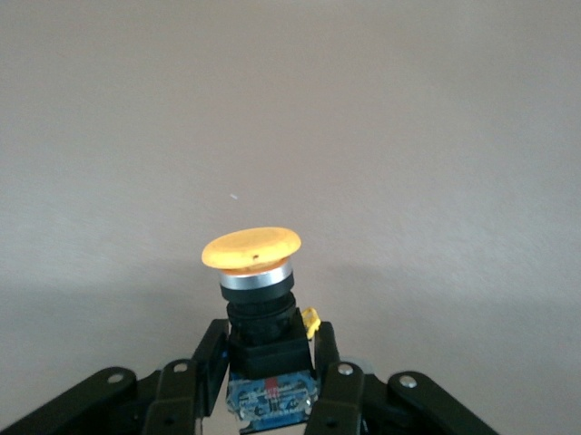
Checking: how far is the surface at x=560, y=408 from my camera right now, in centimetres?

Roughly 25 cm.

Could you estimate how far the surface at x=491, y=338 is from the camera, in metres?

Roughly 0.26 m.

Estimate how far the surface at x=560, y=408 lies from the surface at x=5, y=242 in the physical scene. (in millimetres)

Roughly 424 mm.

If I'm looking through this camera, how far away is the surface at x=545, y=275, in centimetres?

Roughly 27 cm.

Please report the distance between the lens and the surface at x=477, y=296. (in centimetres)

Roughly 26 cm.

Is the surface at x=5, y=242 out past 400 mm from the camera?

No.

